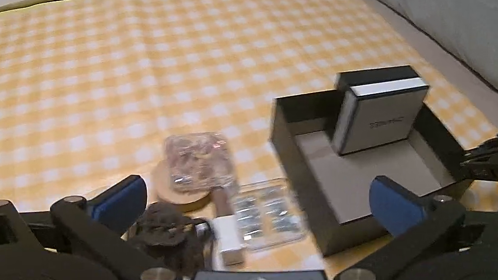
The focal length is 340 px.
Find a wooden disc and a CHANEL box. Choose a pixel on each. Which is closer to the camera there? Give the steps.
Wooden disc: pixel (186, 201), depth ≈ 33.7 cm
CHANEL box: pixel (380, 105), depth ≈ 37.9 cm
Depths: 33.7 < 37.9
Answer: wooden disc
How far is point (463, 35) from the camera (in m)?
0.611
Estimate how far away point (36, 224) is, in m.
0.079
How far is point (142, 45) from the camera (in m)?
0.528
